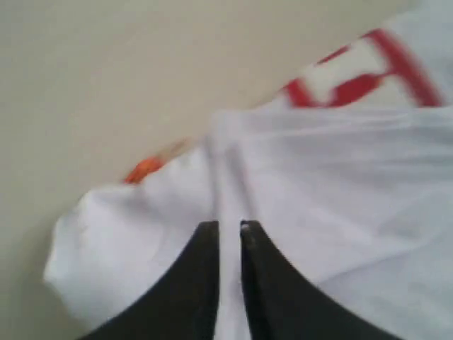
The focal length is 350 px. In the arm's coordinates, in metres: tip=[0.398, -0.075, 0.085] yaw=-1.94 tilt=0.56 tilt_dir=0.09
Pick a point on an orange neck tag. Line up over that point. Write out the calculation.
Orange neck tag: pixel (145, 169)
Going straight down, the gripper lands at: (273, 226)
Error right in the image ≈ -0.096 m
Error up in the image ≈ 0.039 m
Image right, in the arm's axes = (cos(yaw), sin(yaw)) = (cos(-1.94), sin(-1.94)) = (-0.361, -0.933)
Image up, in the arm's axes = (-sin(yaw), cos(yaw)) = (0.933, -0.361)
Move = error right × image right + error up × image up = -0.096 × (-0.361, -0.933) + 0.039 × (0.933, -0.361) = (0.071, 0.075) m
Target = tip + move = (0.398, -0.075) + (0.071, 0.075) = (0.469, 0.000) m
Length of the move = √(0.071² + 0.075²) = 0.103 m
Lined up before moving (within 0.02 m)? 0.103 ≥ 0.02, so no
